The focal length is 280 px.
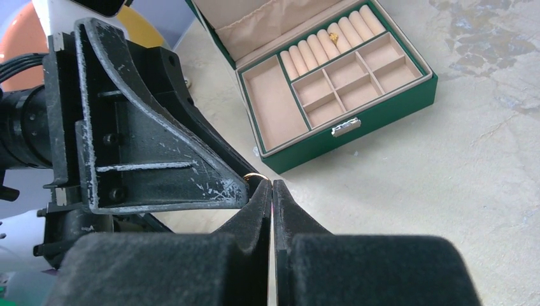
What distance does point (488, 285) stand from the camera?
0.272m

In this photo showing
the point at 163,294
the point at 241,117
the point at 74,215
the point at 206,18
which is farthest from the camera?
the point at 241,117

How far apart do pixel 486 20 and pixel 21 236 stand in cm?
63.8

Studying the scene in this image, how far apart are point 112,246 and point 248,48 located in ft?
1.440

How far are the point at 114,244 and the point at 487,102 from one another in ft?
1.357

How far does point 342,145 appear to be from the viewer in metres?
0.384

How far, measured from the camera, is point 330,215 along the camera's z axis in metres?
0.357

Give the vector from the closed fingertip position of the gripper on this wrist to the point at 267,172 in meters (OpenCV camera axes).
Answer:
(-0.011, 0.007, 0.268)

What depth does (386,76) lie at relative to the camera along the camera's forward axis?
0.350 metres

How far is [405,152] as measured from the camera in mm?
349

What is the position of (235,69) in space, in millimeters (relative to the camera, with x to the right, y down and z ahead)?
(-63, -141, 440)

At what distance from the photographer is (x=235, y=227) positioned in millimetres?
83

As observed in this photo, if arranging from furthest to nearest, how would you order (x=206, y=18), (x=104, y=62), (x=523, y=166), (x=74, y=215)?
1. (x=206, y=18)
2. (x=74, y=215)
3. (x=523, y=166)
4. (x=104, y=62)

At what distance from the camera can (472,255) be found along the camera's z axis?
11.23 inches

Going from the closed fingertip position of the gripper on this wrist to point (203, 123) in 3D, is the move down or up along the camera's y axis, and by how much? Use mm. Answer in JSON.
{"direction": "up", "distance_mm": 36}

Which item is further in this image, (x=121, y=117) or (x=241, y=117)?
(x=241, y=117)

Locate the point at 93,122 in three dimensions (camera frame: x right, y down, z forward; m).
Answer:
(-0.092, -0.018, 0.139)

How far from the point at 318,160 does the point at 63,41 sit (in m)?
0.310

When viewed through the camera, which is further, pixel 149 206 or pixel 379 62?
pixel 379 62

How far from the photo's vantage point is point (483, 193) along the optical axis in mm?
301

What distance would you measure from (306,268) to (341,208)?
13.27 inches

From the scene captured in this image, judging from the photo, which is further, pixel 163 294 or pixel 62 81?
pixel 62 81

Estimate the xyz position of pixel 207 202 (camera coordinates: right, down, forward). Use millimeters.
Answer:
(-35, 23, 142)

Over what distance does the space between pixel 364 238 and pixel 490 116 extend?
1.262 feet

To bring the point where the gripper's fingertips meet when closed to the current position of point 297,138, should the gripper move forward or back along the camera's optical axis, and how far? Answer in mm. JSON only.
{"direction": "forward", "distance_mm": 195}

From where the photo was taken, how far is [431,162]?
0.333m

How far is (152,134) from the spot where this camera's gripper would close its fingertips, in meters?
0.070
